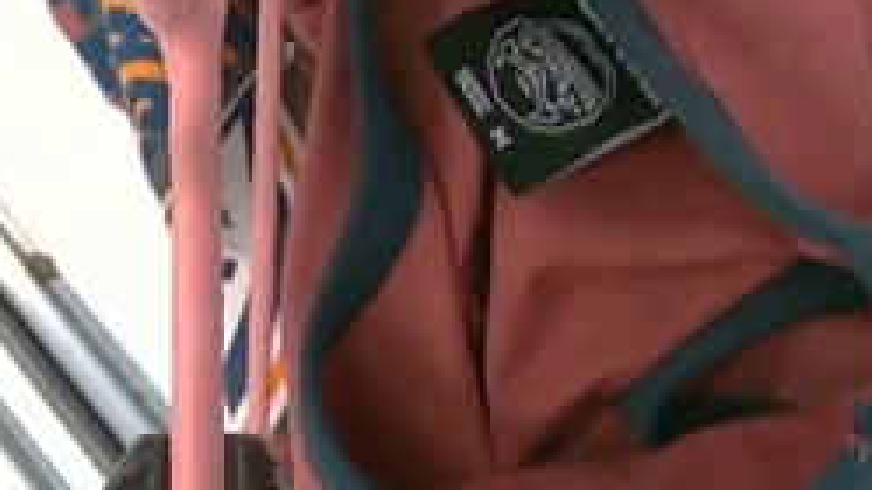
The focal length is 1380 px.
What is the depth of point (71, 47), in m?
0.393
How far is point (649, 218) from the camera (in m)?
0.265
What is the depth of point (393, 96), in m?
0.286
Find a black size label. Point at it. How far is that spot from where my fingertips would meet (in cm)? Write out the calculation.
Where the fingertips would meet: at (203, 464), depth ≈ 14.9 cm
Black size label: at (537, 75), depth ≈ 27.2 cm
Ahead = object depth − fingertip depth = 27.2 − 14.9 = 12.3 cm
Right of the fingertips ≈ 6.3 cm
Down from the fingertips ≈ -6.0 cm
Total distance = √(ahead² + right² + down²) = √(12.3² + 6.3² + (-6.0)²) = 15.1 cm
